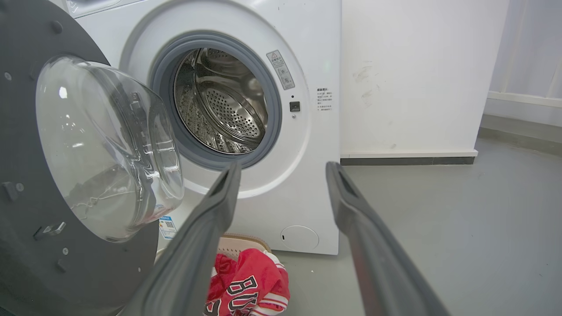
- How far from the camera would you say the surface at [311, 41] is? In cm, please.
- 39.3 centimeters
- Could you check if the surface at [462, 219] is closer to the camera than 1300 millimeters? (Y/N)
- Y
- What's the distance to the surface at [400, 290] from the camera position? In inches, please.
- 2.1 inches
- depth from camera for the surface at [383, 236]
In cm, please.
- 6.7 centimeters
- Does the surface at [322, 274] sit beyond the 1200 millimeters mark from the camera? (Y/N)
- N
